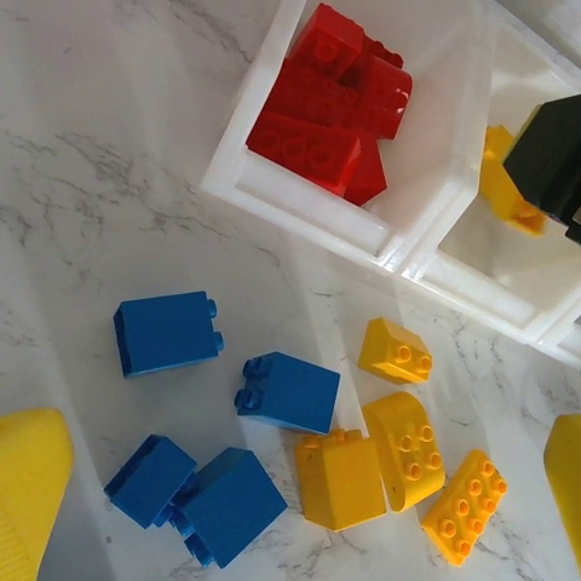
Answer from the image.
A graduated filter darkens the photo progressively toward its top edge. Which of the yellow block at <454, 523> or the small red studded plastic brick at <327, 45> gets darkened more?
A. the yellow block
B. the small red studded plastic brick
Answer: B.
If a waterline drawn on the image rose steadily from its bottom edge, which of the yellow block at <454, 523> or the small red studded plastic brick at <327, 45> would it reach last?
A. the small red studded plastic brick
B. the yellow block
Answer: A.
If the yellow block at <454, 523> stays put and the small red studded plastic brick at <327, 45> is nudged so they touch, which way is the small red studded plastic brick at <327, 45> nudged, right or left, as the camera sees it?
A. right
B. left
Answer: A.
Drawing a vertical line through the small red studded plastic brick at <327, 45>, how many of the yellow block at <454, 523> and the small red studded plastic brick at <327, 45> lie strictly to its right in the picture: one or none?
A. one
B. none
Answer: A.
